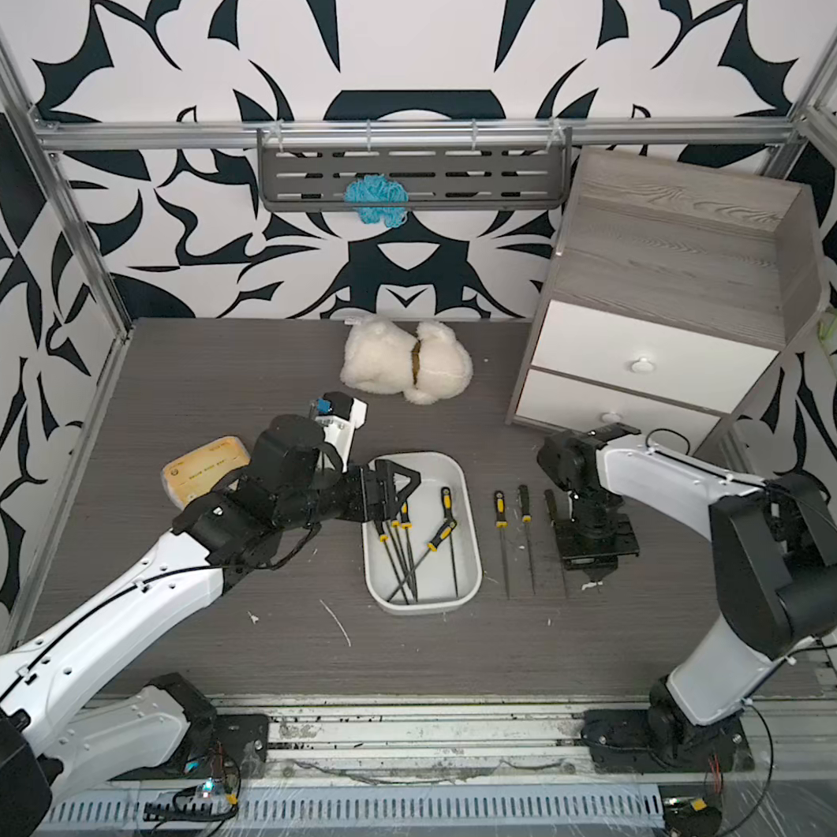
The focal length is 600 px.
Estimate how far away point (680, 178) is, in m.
0.892
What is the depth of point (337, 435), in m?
0.693
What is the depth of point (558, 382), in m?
0.929
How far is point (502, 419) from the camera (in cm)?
106.0
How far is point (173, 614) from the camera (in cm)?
50.3
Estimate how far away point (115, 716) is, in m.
0.567
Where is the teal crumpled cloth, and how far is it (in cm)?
(375, 198), 92.5 cm
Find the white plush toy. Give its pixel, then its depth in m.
(428, 365), 1.050 m
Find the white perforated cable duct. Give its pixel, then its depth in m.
(585, 801), 0.719 m
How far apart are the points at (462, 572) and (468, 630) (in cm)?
8.3
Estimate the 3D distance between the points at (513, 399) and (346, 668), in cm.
49.7
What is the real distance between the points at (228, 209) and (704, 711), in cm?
99.5
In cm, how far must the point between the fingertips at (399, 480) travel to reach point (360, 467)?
11.3
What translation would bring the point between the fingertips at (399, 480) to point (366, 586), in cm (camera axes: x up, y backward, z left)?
-15.7, -6.6, 4.4
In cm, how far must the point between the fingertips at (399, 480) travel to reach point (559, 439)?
22.7
